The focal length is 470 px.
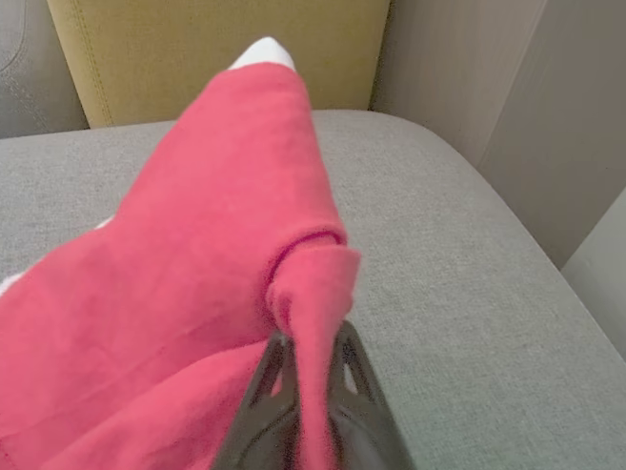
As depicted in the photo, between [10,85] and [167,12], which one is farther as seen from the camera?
[10,85]

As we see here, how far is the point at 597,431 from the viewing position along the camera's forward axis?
21.8 centimetres

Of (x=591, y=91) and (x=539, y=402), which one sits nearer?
(x=539, y=402)

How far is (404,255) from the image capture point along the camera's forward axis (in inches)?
11.13

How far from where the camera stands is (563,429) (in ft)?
0.711

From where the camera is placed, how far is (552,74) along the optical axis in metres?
0.391

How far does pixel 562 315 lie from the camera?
0.897ft

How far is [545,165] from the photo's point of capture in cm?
47.3

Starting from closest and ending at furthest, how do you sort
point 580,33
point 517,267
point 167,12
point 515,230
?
1. point 517,267
2. point 515,230
3. point 580,33
4. point 167,12

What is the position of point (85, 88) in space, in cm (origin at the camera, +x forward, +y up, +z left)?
(46.5, 13.9, 21.8)

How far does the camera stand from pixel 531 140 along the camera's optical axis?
17.30 inches

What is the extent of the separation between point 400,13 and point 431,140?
0.163 meters

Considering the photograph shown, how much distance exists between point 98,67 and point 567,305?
0.423 metres

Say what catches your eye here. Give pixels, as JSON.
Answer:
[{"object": "garment", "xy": [155, 298]}]

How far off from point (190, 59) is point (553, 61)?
302mm

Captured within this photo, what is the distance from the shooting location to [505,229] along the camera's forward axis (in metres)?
0.326

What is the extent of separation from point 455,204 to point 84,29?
33.6 cm

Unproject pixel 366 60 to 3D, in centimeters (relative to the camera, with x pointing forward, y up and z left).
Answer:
(51.4, 17.9, -5.5)
